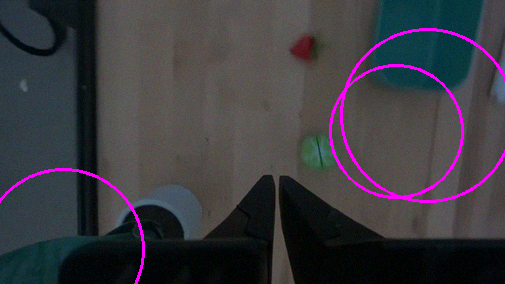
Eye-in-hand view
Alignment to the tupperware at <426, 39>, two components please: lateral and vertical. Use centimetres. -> Right 22.2 centimetres, up 7.2 centimetres
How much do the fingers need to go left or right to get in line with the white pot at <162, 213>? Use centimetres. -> Left 12.3 centimetres
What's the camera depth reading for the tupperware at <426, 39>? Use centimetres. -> 34.3 centimetres
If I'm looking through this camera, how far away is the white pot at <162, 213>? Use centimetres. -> 31.0 centimetres
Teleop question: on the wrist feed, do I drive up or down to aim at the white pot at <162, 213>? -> Down
